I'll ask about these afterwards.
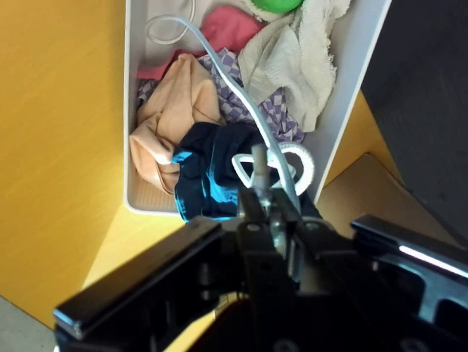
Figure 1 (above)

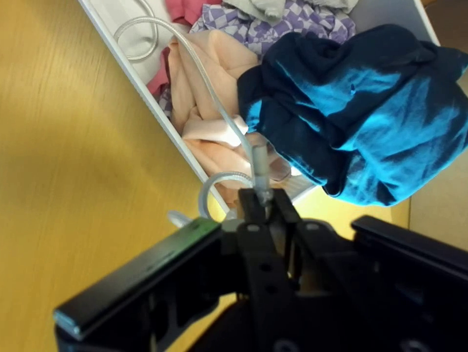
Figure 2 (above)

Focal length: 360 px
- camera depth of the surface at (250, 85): 34.6 cm
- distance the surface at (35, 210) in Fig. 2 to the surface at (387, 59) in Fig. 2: 44.2 cm
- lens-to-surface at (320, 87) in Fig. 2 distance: 29.4 cm
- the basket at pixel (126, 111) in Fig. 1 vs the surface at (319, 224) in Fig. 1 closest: the surface at (319, 224) in Fig. 1
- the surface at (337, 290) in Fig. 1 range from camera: 9.8 cm
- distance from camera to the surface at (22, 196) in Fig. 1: 67.1 cm
